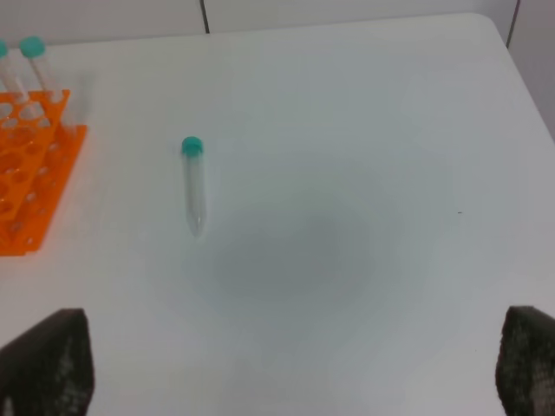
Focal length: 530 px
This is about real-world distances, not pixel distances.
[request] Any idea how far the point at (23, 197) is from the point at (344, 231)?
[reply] 272 millimetres
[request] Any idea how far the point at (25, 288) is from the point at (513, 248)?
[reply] 401 millimetres
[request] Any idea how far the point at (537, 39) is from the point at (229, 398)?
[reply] 607 millimetres
